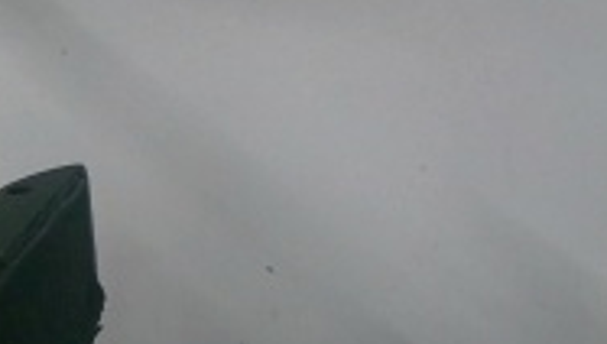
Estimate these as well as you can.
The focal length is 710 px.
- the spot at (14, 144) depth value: 5.4 in
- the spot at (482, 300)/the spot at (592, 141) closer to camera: The spot at (482, 300)
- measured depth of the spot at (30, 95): 5.7 in
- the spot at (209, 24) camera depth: 6.5 in
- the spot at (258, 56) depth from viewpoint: 6.3 in
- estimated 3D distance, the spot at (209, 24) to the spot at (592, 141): 3.6 in
